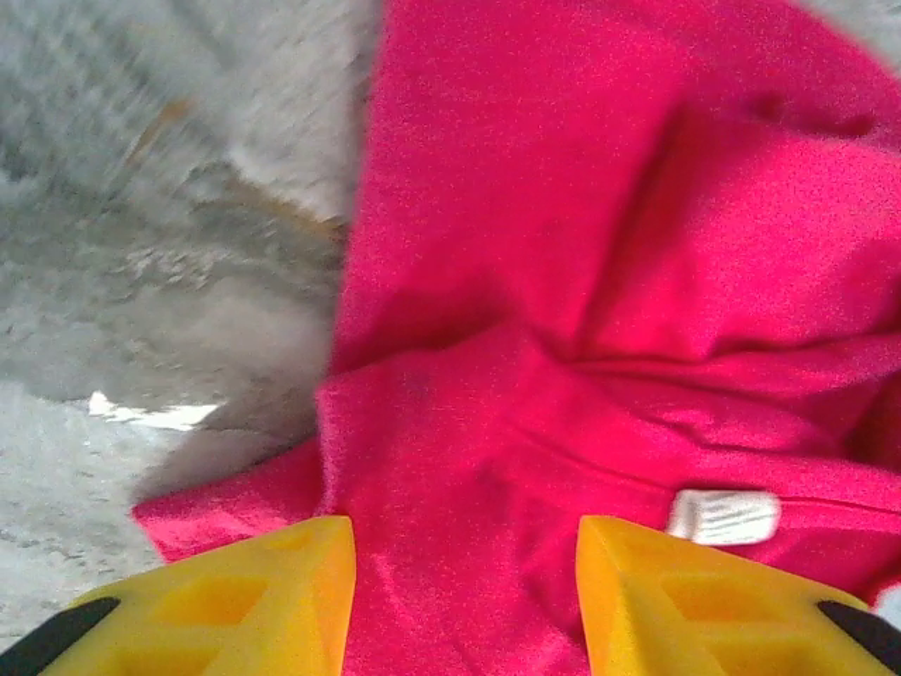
Question: Would a gripper nudging the red cloth at [621, 299] straight to the image's vertical midline push it left or right?
Answer: Left.

Question: For the longest reach from an image edge to the small white tag at [708, 517], should the arm enter from the right or left edge?
Answer: Left.

